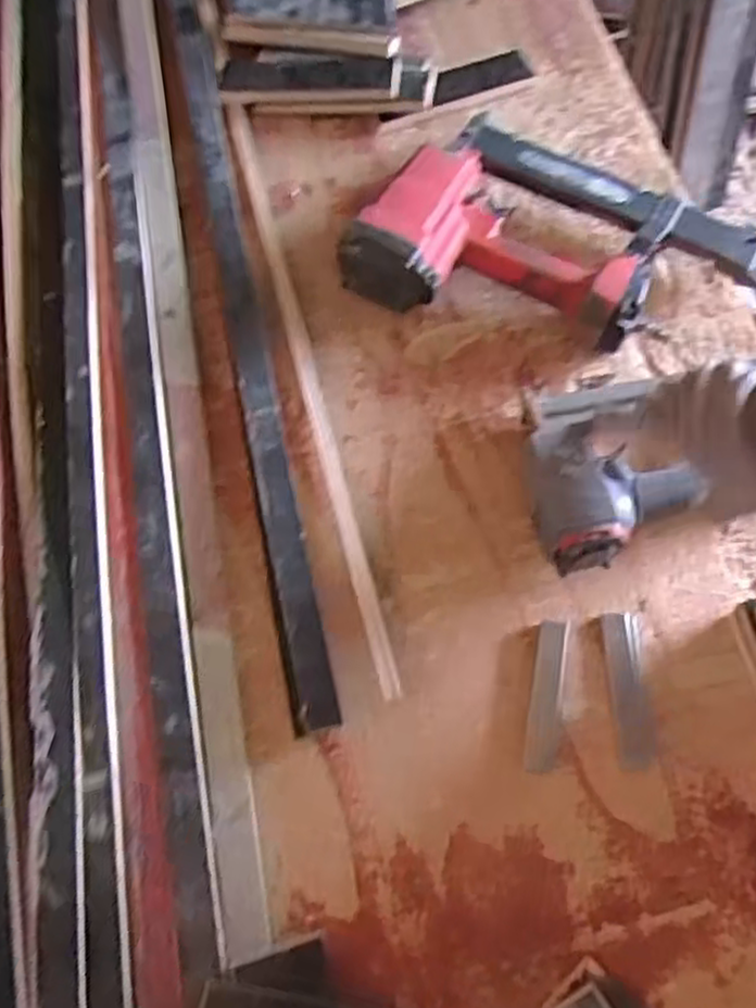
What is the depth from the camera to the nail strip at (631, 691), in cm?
59.8
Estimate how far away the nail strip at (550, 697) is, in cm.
59.5
